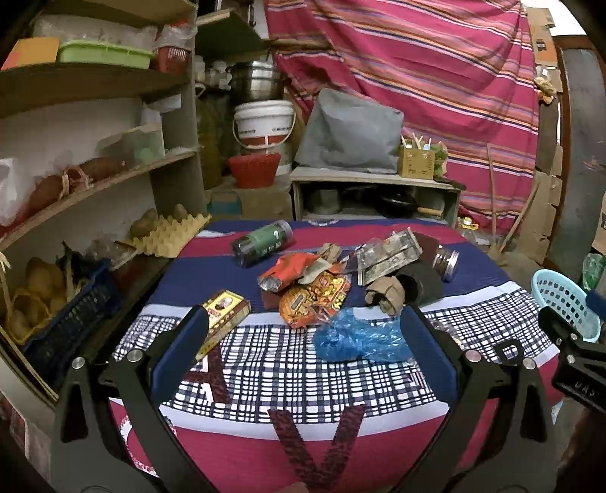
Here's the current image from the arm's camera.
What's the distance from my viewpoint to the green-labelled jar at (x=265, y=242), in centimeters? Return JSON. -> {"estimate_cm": 46.3}
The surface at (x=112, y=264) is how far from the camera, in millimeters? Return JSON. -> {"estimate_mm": 451}
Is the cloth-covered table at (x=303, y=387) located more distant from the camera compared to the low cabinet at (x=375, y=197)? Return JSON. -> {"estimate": false}
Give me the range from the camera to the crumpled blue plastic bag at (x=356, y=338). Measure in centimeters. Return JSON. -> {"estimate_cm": 25.1}
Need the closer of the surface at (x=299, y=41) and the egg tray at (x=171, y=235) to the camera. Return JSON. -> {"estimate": "egg tray at (x=171, y=235)"}
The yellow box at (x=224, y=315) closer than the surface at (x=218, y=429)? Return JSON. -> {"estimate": false}
